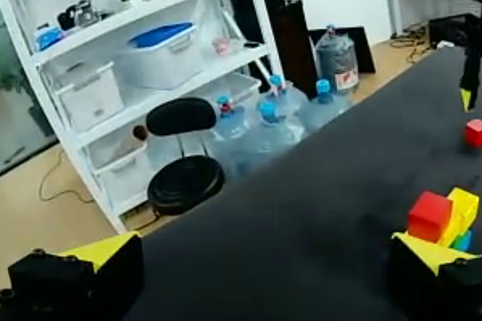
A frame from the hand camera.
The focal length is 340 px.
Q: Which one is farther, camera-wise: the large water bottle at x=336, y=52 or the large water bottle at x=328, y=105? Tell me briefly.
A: Probably the large water bottle at x=336, y=52.
